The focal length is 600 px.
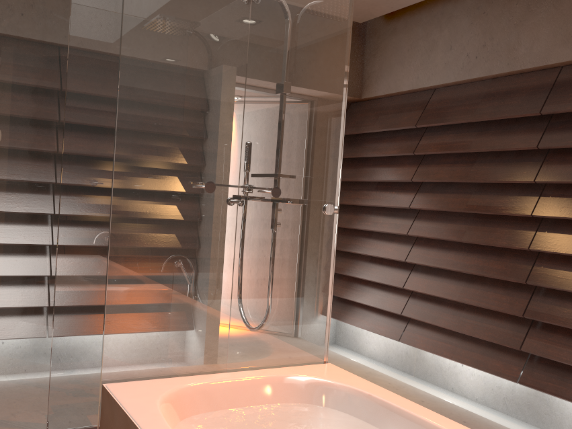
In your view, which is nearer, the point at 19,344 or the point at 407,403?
the point at 407,403

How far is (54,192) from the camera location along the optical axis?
2.56m

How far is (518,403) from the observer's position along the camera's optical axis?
11.7 ft

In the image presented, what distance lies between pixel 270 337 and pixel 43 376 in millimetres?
1082

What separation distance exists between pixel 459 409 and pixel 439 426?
72.6 inches

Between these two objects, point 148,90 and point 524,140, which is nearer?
point 148,90

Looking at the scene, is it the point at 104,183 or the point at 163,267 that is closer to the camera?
the point at 163,267

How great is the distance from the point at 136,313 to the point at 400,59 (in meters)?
3.21

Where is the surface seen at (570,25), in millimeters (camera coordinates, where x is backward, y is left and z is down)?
(-3307, -1554, -1032)

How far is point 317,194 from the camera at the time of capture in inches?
91.0

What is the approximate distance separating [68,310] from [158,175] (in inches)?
42.8

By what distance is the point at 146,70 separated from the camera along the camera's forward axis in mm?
1940

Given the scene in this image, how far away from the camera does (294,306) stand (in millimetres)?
2284

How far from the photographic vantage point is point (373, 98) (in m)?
4.81

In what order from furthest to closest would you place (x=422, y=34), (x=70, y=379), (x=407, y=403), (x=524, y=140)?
(x=422, y=34)
(x=524, y=140)
(x=70, y=379)
(x=407, y=403)

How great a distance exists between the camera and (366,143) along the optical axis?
474 cm

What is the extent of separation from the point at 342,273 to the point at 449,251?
1.10 metres

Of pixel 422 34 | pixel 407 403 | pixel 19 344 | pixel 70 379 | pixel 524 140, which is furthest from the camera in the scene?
pixel 422 34

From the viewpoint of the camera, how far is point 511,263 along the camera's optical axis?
352 cm

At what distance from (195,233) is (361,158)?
2997mm

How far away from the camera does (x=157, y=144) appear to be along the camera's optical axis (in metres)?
1.97

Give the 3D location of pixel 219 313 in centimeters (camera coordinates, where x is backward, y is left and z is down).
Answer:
(-212, 24, 35)

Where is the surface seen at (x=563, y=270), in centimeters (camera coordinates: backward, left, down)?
(-324, -149, 30)
